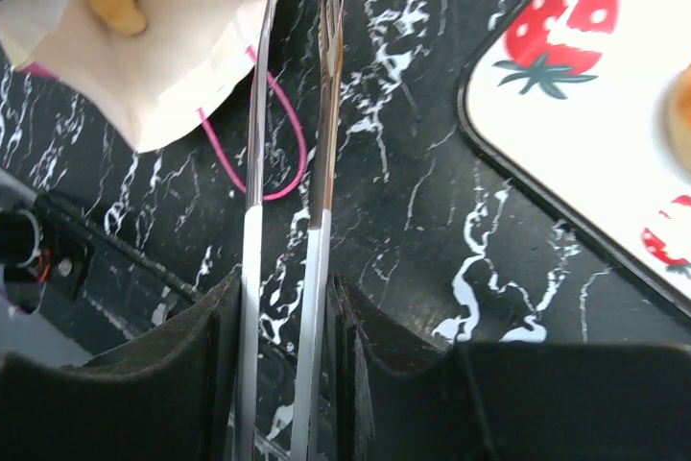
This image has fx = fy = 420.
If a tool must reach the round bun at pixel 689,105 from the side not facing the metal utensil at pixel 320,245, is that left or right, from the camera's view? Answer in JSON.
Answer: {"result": "right"}
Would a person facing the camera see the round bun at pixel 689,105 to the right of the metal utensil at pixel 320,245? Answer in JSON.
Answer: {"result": "no"}
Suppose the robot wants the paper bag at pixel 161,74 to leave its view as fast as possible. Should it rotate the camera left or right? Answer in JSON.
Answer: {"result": "right"}
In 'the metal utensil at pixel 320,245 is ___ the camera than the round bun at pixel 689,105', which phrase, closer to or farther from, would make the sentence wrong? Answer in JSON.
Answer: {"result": "farther from"}
